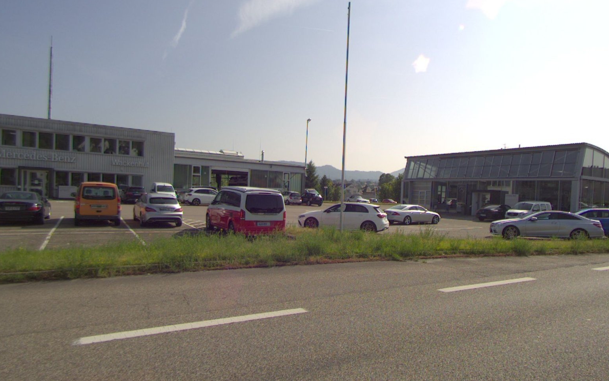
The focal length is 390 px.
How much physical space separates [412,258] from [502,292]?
4.18 m

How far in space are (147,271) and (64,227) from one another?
29.5 feet

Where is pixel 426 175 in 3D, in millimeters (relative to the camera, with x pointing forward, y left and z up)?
(47093, -14819, 1720)

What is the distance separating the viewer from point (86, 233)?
13717mm

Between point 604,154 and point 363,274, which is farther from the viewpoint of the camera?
point 604,154

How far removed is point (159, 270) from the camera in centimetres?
854

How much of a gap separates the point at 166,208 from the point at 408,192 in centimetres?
3765

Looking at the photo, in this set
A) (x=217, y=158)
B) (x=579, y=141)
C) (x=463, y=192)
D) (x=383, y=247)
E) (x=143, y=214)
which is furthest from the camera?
(x=217, y=158)

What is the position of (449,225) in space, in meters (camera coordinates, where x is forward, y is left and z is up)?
(25.28, -9.50, -2.20)

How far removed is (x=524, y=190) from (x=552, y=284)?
160 ft

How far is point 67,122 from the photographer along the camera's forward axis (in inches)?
1349

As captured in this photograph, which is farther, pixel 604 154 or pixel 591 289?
pixel 604 154

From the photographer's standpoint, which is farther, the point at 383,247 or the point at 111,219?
the point at 111,219

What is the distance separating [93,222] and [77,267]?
1059 cm

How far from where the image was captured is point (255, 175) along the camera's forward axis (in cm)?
4859

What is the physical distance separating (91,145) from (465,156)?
39486 mm

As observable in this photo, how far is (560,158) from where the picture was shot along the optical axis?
3430 cm

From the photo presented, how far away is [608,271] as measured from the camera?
374 inches

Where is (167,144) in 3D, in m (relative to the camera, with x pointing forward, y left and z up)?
(38.44, 13.51, 4.34)

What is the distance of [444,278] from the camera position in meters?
8.24

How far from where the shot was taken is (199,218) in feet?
68.8

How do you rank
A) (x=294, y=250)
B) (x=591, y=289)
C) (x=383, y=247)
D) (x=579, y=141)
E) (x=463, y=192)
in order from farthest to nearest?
(x=463, y=192), (x=579, y=141), (x=383, y=247), (x=294, y=250), (x=591, y=289)

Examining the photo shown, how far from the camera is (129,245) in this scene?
9.82 meters
